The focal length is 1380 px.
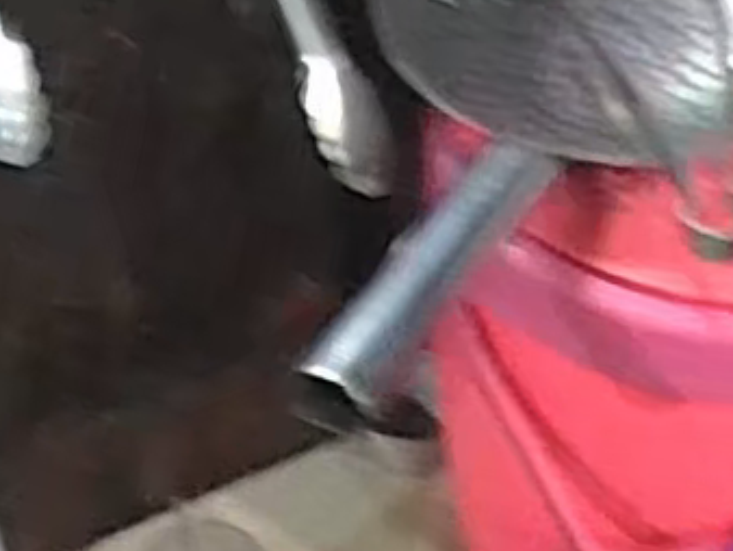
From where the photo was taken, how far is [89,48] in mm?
826

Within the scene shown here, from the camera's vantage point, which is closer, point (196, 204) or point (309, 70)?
point (309, 70)

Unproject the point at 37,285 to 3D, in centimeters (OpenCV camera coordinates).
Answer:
(-22.3, 0.7, 92.5)

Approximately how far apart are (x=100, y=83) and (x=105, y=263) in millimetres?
142

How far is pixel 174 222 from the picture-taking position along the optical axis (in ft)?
3.07

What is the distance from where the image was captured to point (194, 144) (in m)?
0.90

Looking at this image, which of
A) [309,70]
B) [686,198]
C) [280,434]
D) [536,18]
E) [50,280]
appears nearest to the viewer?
[686,198]

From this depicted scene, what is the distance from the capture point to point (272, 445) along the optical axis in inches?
44.13

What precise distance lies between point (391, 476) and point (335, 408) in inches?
23.14

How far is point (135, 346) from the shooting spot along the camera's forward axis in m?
0.99

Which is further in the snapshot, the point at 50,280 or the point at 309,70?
the point at 50,280

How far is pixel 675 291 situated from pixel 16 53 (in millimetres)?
353

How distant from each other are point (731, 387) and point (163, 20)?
0.40 m

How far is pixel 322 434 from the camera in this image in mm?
1132

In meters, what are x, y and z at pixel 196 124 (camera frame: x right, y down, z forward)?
(-0.111, -0.098, 0.891)

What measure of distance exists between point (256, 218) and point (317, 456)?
0.851ft

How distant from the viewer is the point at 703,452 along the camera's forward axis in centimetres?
81.1

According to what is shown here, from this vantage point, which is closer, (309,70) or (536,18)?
(309,70)

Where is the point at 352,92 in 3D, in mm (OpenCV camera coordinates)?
(-8, -98, 738)

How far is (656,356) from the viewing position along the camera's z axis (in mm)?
684

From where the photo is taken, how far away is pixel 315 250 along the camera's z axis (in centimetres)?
99.4

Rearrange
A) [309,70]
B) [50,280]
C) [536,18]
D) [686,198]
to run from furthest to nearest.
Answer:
[50,280] > [536,18] > [309,70] > [686,198]

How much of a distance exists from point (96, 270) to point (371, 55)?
28.8 centimetres
